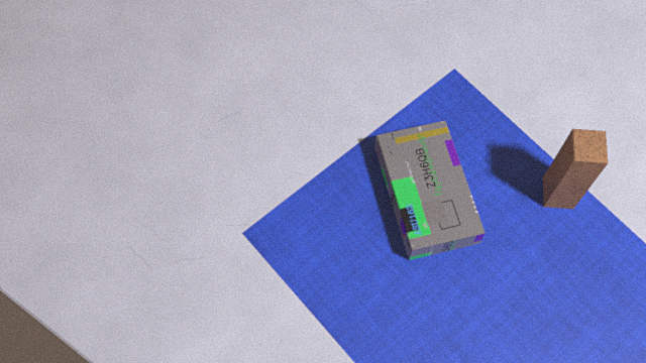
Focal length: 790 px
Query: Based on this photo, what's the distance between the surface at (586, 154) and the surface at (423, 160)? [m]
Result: 0.14
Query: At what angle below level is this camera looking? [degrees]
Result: 65
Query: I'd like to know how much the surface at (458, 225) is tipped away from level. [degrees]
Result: 0
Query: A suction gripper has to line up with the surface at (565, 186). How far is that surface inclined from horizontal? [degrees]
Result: 90
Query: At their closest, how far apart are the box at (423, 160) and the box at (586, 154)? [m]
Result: 0.07
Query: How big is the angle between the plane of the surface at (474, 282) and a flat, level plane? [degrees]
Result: 0
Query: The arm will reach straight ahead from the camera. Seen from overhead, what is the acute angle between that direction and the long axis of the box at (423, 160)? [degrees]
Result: 14
